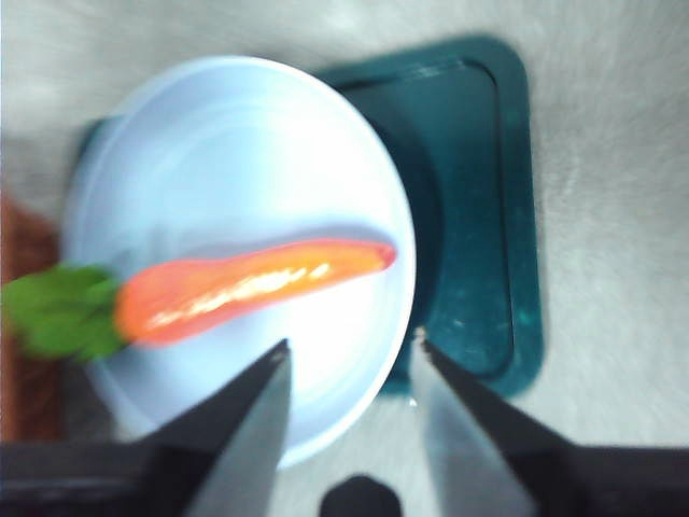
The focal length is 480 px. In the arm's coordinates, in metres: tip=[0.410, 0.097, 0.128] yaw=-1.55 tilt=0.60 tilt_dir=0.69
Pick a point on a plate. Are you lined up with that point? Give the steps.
Plate: pixel (215, 140)
Where the gripper would land if lowered vertically: (443, 342)
Gap right in the picture ~ -0.117 m
Gap up in the picture ~ 0.101 m
Picture right, in the arm's axes = (cos(yaw), sin(yaw)) = (cos(-1.55), sin(-1.55)) = (0.021, -1.000)
Picture up, in the arm's axes = (-sin(yaw), cos(yaw)) = (1.000, 0.021)
Move = gap right * picture right + gap up * picture up = -0.117 * (0.021, -1.000) + 0.101 * (1.000, 0.021) = (0.099, 0.119) m
Goal = tip + move = (0.410, 0.097) + (0.099, 0.119) = (0.509, 0.216) m
Length of the move = sqrt(0.099**2 + 0.119**2) = 0.155 m
Lined up (within 0.02 m)? 0.155 >= 0.02, so no
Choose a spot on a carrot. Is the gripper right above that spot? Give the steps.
Carrot: pixel (248, 285)
Where the gripper would land if lowered vertically: (443, 342)
Gap right in the picture ~ -0.084 m
Gap up in the picture ~ 0.025 m
Picture right, in the arm's axes = (cos(yaw), sin(yaw)) = (cos(-1.55), sin(-1.55)) = (0.021, -1.000)
Picture up, in the arm's axes = (-sin(yaw), cos(yaw)) = (1.000, 0.021)
Move = gap right * picture right + gap up * picture up = -0.084 * (0.021, -1.000) + 0.025 * (1.000, 0.021) = (0.023, 0.085) m
Goal = tip + move = (0.410, 0.097) + (0.023, 0.085) = (0.433, 0.182) m
Length of the move = sqrt(0.023**2 + 0.085**2) = 0.088 m
Lined up (within 0.02 m)? 0.088 >= 0.02, so no
